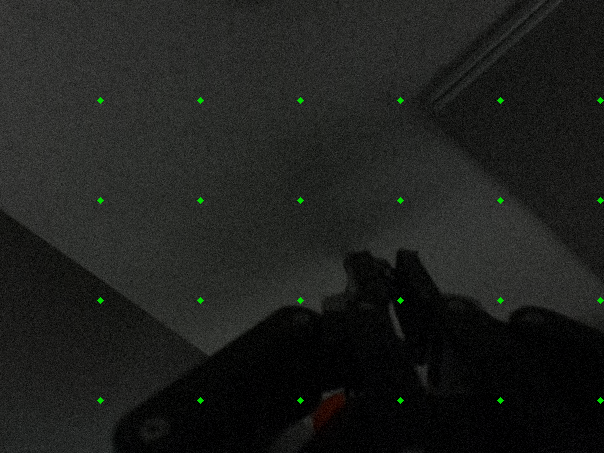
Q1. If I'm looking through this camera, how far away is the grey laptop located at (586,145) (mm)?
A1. 244 mm.

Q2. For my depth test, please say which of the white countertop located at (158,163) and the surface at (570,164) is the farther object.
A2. The surface at (570,164).

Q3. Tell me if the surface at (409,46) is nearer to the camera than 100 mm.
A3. No.

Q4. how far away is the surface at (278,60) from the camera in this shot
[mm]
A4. 194 mm.

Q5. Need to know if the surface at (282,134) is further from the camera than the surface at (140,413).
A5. Yes.

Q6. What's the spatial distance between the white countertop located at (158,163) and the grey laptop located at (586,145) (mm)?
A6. 219 mm.

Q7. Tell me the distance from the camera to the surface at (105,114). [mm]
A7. 196 mm.

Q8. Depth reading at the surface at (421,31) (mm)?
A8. 196 mm.

